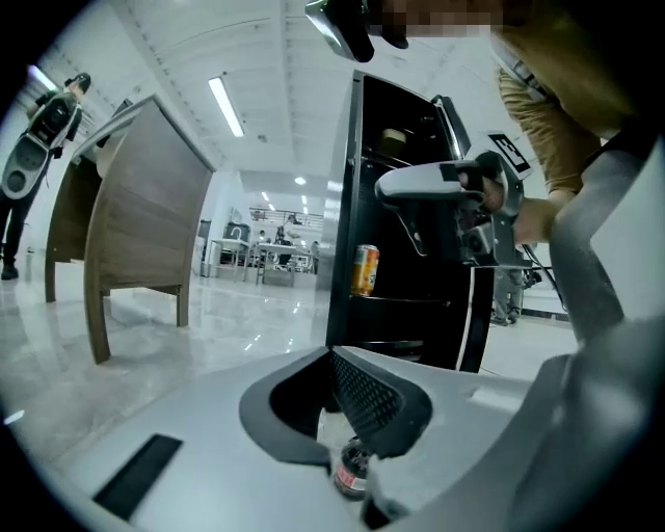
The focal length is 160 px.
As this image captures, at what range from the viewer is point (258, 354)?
0.47 m

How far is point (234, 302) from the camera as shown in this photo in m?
1.13

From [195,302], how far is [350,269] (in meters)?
1.18

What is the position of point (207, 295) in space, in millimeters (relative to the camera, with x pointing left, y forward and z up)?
(1107, 1173, -257)

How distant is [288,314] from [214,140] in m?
3.93

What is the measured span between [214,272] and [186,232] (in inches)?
119.69

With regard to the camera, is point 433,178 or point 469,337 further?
point 469,337

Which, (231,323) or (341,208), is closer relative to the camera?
(341,208)

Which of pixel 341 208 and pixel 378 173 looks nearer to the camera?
pixel 341 208

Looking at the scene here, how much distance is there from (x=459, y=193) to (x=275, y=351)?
636 millimetres

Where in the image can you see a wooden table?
(135, 208)

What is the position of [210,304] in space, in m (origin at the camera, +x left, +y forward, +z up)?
(0.844, 0.919, -0.267)

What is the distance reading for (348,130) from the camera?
29.3 cm

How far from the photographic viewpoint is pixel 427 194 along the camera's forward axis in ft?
0.40

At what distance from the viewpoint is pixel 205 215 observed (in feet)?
10.32

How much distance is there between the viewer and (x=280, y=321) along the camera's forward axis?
2.845 ft

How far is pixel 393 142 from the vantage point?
506mm

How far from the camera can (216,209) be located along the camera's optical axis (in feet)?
9.49
